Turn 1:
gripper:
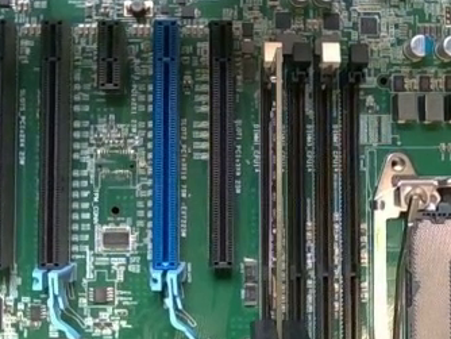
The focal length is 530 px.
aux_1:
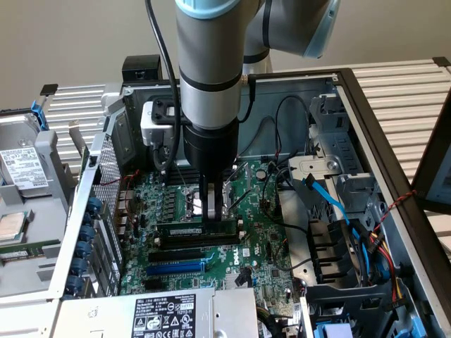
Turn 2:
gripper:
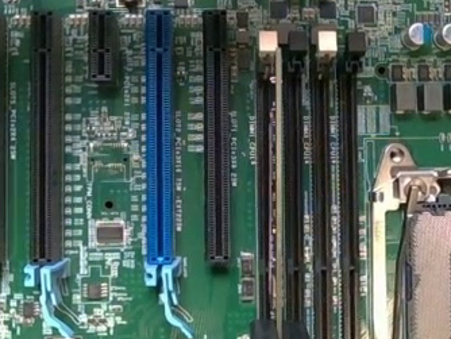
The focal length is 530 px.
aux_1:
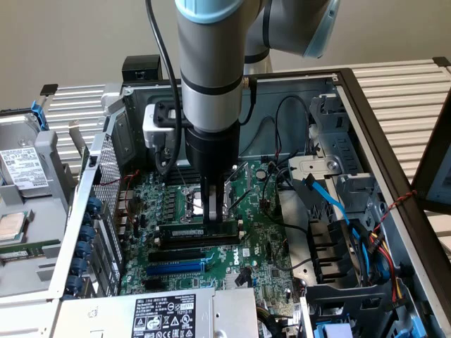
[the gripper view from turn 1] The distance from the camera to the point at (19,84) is 20.1 cm.
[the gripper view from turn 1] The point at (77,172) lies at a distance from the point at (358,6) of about 12.6 cm.
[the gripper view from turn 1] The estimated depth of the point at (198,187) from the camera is 20.4 cm.
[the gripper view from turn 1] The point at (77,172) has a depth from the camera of 20.3 cm.
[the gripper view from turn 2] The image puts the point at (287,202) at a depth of 19.9 cm.
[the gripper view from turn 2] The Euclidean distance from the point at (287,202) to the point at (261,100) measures 3.9 cm.
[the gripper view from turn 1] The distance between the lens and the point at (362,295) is 20.4 cm.
